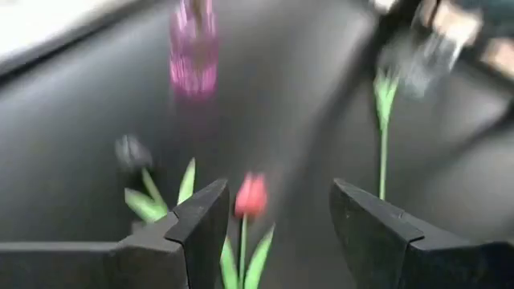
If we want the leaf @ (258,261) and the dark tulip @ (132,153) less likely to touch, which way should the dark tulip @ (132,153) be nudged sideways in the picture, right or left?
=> left
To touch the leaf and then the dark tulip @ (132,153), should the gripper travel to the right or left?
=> left
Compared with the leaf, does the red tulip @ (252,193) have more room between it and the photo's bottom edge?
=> yes
